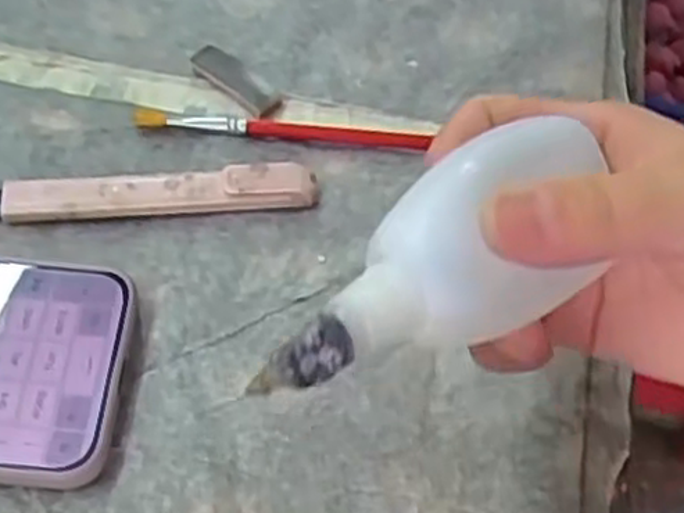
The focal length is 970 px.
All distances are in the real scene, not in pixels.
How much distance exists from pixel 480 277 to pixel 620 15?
281 mm

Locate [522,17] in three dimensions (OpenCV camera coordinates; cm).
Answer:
(8.1, -10.8, 43.9)

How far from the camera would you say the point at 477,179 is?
8.44 inches

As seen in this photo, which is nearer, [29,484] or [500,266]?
[500,266]

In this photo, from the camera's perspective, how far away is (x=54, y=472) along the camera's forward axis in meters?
0.283

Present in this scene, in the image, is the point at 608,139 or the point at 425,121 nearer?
the point at 608,139

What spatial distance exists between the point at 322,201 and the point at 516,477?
12.5cm

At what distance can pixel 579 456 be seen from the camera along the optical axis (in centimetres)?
30.8

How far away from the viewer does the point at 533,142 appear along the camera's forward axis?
0.228 meters

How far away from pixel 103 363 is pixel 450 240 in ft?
0.467

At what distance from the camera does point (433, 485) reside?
296mm

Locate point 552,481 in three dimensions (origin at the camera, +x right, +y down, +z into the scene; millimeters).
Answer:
(65, 69, 301)

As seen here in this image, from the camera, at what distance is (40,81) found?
1.304ft

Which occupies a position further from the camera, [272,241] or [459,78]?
[459,78]

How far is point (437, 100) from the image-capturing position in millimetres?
403

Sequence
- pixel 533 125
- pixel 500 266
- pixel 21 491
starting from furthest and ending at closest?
pixel 21 491, pixel 533 125, pixel 500 266

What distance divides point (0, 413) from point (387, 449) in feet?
0.391

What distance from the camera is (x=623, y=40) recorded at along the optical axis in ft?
1.438

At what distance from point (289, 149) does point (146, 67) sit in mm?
79

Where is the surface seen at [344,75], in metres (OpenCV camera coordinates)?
(0.001, -0.077, 0.408)

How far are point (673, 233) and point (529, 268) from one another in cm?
3.3

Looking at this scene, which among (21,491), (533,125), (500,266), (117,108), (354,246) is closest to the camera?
(500,266)

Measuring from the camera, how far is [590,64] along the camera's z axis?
42.3cm
